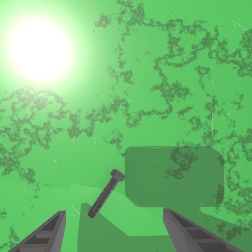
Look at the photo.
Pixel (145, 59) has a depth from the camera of 17.6 cm.
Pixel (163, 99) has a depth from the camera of 18.0 cm.
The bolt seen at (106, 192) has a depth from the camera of 17.3 cm.
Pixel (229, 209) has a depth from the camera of 19.4 cm.
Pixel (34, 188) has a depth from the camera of 17.4 cm.
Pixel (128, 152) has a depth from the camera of 18.0 cm.
